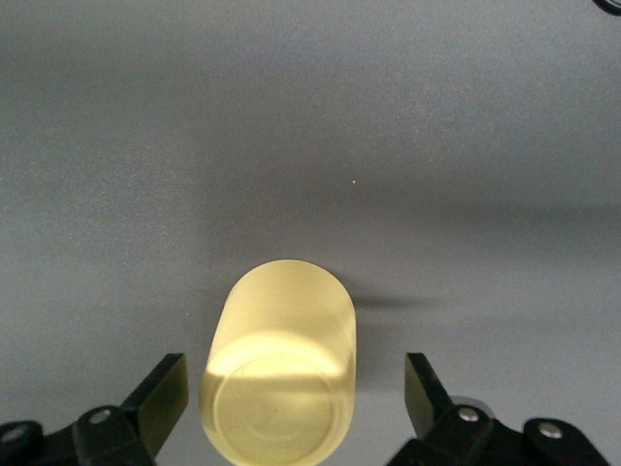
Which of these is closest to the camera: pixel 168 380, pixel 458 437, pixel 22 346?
pixel 458 437

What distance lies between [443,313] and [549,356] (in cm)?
7.2

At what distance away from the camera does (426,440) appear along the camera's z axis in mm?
88

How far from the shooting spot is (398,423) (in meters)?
0.229

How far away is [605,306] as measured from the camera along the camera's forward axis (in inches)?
8.70

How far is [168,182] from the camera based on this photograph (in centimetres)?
20.8

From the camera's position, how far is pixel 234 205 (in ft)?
0.688

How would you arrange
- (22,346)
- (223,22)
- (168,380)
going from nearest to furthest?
1. (168,380)
2. (223,22)
3. (22,346)

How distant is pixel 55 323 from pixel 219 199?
12.3cm

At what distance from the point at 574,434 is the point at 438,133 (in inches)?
6.09

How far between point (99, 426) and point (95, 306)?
13.5cm

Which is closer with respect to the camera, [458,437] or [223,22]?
[458,437]

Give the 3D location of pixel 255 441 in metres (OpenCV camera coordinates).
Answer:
(-0.021, 0.075, 0.136)

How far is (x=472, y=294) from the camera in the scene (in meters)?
0.219

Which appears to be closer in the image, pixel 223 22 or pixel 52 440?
pixel 52 440

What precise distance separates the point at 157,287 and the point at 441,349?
17.1 cm

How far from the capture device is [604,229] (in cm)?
21.5

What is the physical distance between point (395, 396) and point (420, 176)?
0.434 ft

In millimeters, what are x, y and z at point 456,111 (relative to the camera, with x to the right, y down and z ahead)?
(79, -68, 205)

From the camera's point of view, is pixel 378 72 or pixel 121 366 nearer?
pixel 378 72

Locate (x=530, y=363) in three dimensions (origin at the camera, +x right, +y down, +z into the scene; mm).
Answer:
(131, 78, 225)

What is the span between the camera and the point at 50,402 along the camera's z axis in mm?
225

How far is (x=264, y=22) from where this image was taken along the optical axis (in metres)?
0.197
